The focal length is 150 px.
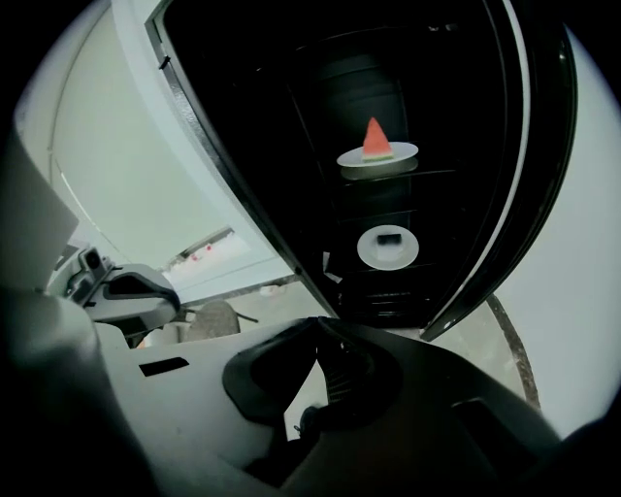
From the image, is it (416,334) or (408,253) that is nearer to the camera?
(408,253)

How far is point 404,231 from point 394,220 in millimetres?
124

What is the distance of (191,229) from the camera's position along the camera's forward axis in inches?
31.07

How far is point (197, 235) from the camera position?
0.83 meters

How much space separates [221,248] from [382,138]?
1024mm

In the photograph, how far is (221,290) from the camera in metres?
0.99

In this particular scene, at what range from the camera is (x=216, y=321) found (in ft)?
1.52

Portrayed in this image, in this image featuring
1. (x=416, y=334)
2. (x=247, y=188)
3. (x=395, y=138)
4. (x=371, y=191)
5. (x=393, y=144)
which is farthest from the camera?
(x=416, y=334)

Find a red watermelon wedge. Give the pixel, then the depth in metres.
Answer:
[374, 136], 0.191 metres

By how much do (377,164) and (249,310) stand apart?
1102mm

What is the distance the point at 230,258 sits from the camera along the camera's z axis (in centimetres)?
78.1

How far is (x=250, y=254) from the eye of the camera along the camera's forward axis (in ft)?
2.50

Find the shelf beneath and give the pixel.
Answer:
[436,270]

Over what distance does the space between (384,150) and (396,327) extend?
0.65 m

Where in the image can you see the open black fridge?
(292,146)

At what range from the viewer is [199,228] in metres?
0.80

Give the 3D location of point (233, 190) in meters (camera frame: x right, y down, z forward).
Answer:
(-0.118, -0.080, 0.182)

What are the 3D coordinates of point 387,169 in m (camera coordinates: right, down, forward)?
(0.105, -0.118, 0.193)

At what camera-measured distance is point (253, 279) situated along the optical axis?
920mm

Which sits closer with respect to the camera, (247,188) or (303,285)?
(247,188)

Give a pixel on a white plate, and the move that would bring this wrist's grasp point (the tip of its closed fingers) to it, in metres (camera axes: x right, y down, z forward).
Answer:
(402, 154), offset (0.139, -0.198, 0.081)
